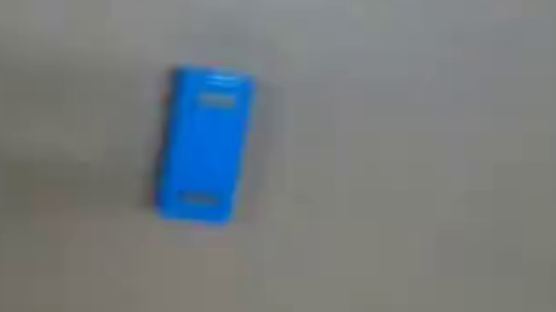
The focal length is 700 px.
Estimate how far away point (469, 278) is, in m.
0.547
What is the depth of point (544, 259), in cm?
54.7
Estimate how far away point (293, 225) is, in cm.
53.5
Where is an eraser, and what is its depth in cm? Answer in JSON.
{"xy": [203, 142], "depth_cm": 49.3}
